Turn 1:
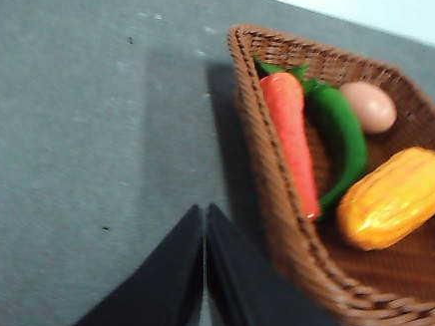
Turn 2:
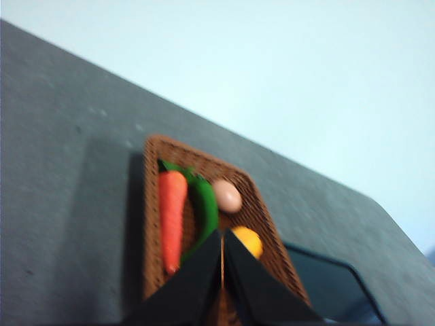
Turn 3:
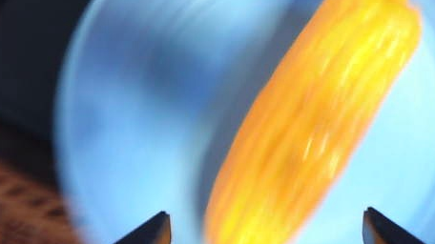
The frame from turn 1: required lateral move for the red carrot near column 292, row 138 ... right
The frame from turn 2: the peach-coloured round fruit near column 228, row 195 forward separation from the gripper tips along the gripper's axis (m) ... 0.31
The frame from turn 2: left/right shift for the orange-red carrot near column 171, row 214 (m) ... left 0.06
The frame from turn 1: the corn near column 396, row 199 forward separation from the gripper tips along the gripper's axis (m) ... 0.14
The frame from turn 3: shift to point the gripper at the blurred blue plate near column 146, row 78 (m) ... left 0.07 / up 0.01
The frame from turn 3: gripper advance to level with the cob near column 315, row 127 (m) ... 0.08
